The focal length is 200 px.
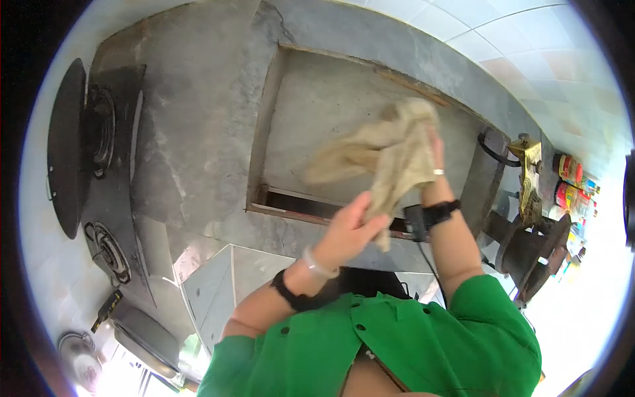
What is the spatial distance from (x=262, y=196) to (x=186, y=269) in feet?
1.083

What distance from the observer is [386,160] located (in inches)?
13.12

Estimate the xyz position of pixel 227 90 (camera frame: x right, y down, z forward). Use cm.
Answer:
(-20.9, -22.6, 33.4)

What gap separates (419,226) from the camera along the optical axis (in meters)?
0.342

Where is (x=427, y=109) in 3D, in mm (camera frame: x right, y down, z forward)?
(202, -190, 356)

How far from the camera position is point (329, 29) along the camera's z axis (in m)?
0.304

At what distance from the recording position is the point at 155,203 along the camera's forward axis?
400 millimetres

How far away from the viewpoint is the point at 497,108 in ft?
1.231

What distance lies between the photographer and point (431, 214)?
0.336 metres

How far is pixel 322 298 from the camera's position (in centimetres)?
31.5

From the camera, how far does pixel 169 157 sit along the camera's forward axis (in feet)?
1.193

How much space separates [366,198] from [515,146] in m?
0.443

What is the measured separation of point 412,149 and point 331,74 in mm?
335

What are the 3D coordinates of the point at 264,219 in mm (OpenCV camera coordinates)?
(-147, 42, 436)

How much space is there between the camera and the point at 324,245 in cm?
26.6
